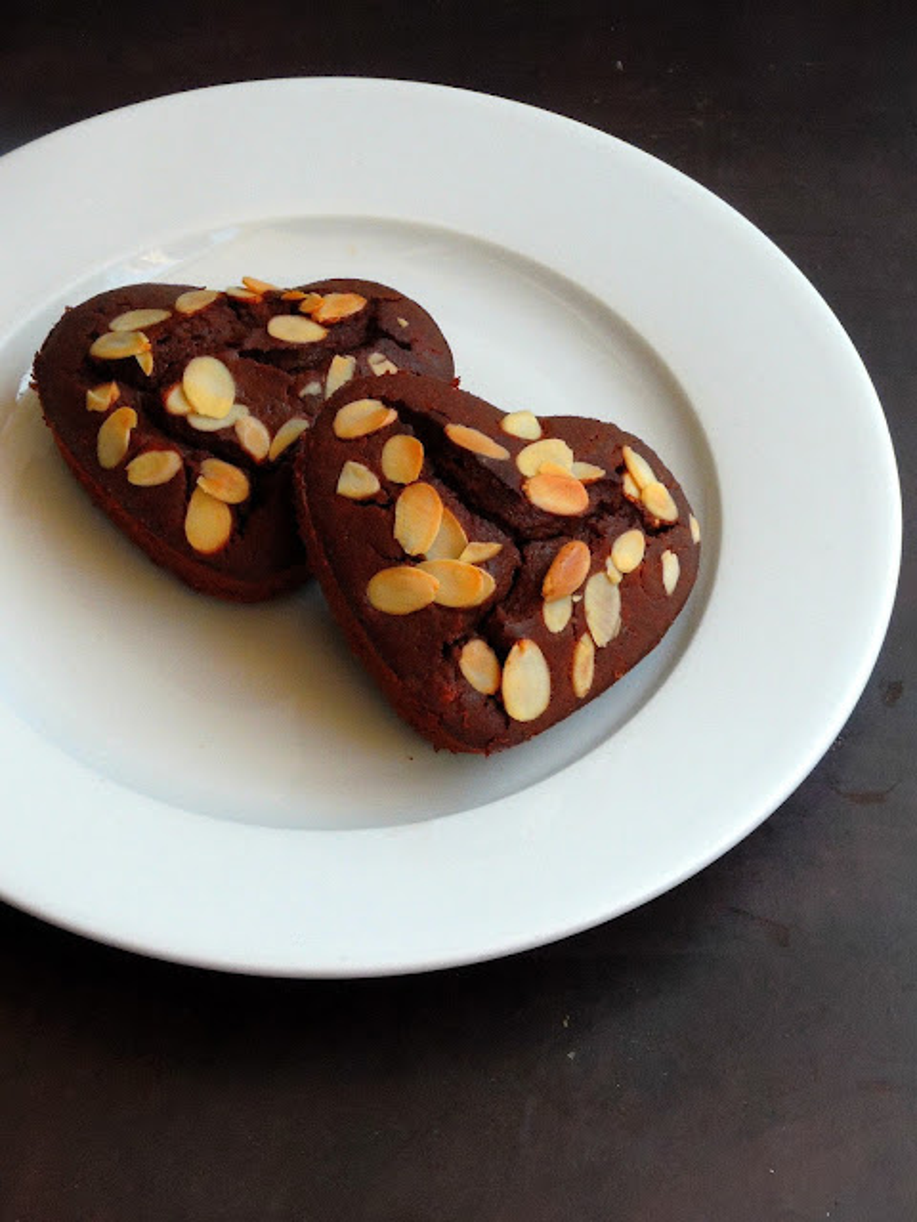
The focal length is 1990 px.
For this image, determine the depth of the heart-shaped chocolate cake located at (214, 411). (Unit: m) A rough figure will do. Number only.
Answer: 0.41
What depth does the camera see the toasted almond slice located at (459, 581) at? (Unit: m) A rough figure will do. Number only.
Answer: 0.39
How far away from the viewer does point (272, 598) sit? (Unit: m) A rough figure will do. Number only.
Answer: 0.42
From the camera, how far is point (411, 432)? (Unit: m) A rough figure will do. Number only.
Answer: 0.40
